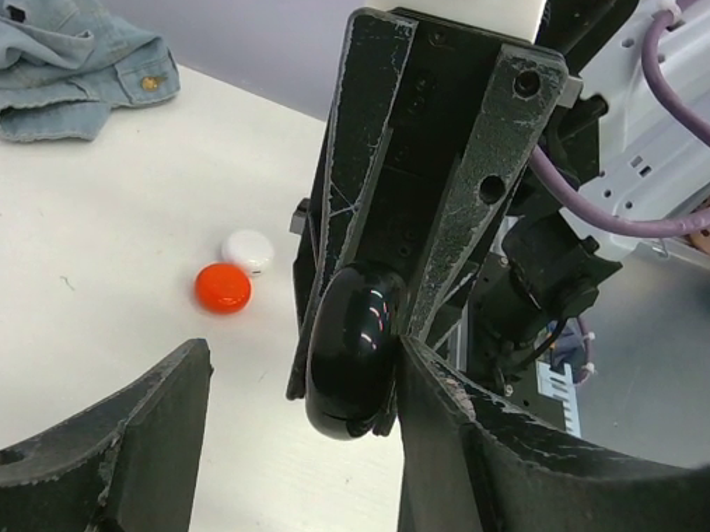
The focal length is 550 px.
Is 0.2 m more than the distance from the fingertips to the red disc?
nope
